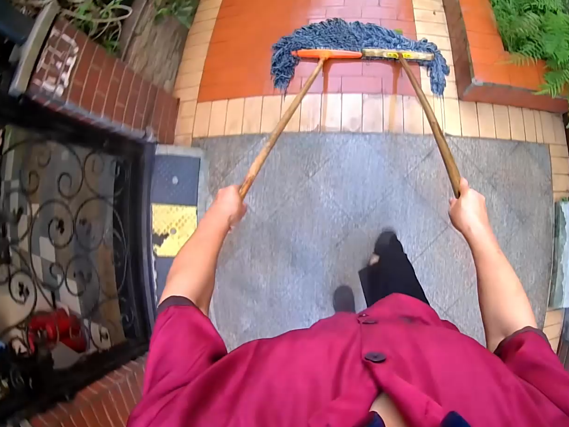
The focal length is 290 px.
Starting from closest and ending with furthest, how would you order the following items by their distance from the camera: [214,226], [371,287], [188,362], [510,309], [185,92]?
[188,362], [510,309], [214,226], [371,287], [185,92]

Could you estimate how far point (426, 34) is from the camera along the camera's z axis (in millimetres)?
1190

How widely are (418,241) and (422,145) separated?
457 mm

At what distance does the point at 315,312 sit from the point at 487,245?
1.07 m

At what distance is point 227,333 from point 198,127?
110.6 centimetres

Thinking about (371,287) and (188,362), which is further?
(371,287)

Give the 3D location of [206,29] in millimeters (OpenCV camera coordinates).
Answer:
(-559, -1109, 1485)

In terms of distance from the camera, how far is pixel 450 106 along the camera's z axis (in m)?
1.16

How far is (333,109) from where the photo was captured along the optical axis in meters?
1.32

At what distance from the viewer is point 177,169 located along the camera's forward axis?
1399 millimetres

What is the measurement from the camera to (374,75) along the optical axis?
4.122 ft

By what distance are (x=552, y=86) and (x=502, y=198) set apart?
625 millimetres

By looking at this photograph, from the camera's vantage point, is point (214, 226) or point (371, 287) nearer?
point (214, 226)

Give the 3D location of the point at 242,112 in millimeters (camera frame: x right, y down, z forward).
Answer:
(-235, -513, 1417)

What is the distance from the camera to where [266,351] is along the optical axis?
11.01 inches

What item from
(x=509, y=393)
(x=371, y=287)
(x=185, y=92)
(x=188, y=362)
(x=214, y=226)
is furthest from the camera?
(x=185, y=92)

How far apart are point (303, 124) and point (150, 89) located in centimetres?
82.3

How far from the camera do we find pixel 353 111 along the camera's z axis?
127.4cm

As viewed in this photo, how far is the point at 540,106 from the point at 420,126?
0.74m

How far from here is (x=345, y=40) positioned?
126.7 centimetres

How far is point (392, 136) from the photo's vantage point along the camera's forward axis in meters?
1.24

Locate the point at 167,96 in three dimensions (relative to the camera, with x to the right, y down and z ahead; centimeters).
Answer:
(-69.3, -62.3, 142.3)

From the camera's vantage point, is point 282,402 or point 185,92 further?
point 185,92
